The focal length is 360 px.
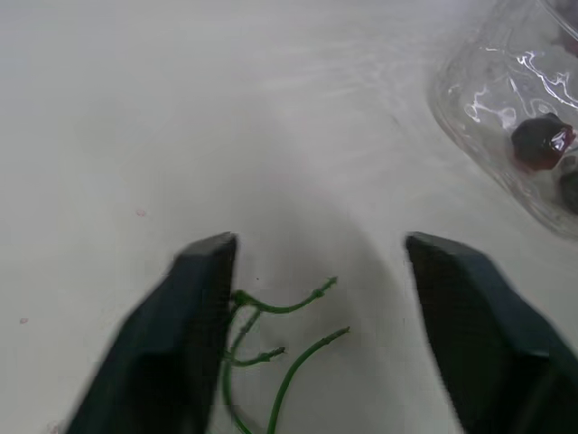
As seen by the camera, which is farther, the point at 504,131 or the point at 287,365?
the point at 504,131

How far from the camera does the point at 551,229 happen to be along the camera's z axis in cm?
19.9

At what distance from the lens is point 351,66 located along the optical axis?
20.3 centimetres

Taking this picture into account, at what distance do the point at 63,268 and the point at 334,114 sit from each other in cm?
13.4

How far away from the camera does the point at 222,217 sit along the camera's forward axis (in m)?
0.130

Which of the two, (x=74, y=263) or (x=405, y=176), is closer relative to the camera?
(x=74, y=263)

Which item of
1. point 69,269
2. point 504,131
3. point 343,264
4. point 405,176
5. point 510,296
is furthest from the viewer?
point 504,131

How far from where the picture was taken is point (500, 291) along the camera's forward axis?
0.218 feet

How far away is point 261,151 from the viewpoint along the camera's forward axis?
0.495ft

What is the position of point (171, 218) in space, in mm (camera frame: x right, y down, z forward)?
(-42, 1, 124)

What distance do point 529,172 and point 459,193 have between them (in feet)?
0.207

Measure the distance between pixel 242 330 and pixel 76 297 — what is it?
0.050 metres

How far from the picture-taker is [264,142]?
0.154 metres

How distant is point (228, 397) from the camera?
0.103m

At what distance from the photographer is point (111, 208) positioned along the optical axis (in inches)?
4.69

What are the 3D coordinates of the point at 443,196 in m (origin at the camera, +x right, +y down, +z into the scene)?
(0.078, -0.010, 0.180)

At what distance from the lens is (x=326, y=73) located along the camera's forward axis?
0.192 m

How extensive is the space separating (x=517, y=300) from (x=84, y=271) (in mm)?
113

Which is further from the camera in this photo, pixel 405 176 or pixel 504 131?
pixel 504 131

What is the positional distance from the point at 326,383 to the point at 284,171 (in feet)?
0.271

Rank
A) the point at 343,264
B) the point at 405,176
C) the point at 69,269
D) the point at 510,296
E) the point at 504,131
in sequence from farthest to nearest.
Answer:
the point at 504,131
the point at 405,176
the point at 343,264
the point at 69,269
the point at 510,296

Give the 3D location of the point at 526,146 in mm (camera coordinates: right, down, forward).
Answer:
(144, -42, 215)

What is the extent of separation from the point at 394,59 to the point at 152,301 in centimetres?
20.9
